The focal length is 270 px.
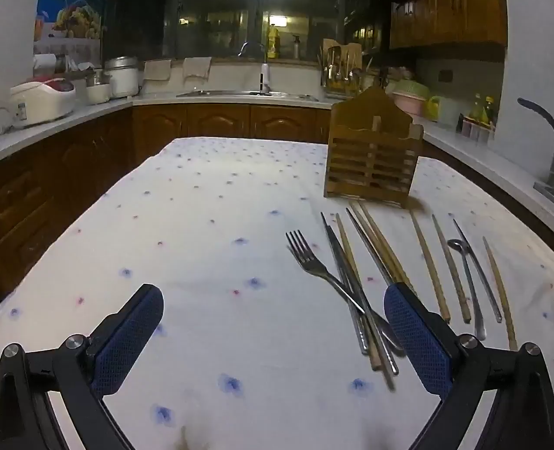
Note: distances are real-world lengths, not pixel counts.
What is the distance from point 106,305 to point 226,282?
128mm

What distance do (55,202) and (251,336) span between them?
3.242ft

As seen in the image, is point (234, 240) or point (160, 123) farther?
point (160, 123)

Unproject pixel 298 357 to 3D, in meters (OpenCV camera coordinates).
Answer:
(0.017, 0.101, 0.188)

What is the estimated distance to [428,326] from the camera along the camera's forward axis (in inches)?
2.90

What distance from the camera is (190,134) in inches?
53.84

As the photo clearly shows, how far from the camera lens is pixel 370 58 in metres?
1.695

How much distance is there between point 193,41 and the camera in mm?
1690

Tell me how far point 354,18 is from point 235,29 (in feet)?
3.086

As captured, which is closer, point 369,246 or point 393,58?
point 369,246

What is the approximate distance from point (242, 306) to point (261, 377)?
0.077 m

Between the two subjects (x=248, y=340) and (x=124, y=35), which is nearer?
(x=248, y=340)

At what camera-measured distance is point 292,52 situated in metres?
1.714

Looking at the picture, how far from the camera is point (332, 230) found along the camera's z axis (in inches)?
14.18

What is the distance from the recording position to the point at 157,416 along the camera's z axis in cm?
13.2

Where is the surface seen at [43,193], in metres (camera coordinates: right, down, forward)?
(-0.834, -0.097, 0.684)

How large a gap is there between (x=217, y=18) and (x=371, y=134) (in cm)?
202.2

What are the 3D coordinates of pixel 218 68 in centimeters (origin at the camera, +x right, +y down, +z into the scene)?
(-41.5, -111.8, 165.6)

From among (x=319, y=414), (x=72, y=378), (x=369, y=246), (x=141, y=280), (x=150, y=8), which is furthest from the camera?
(x=150, y=8)

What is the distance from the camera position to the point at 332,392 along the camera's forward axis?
0.521 feet

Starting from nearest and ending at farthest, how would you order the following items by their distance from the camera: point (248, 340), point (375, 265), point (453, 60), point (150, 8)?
point (248, 340)
point (375, 265)
point (453, 60)
point (150, 8)

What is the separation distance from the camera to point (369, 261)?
0.298m

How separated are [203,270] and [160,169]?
0.440 metres
